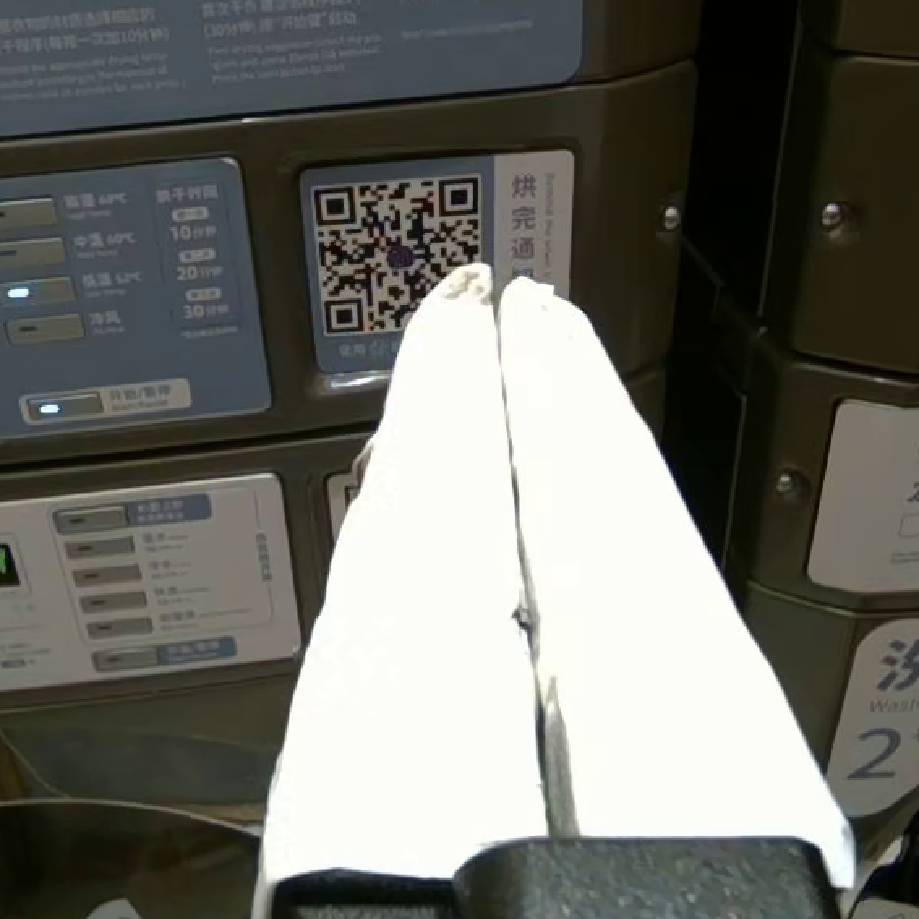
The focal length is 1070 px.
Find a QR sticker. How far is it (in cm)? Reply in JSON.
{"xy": [401, 226], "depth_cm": 39.6}
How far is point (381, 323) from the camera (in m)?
0.42
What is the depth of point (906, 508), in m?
0.48
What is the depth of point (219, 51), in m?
0.35
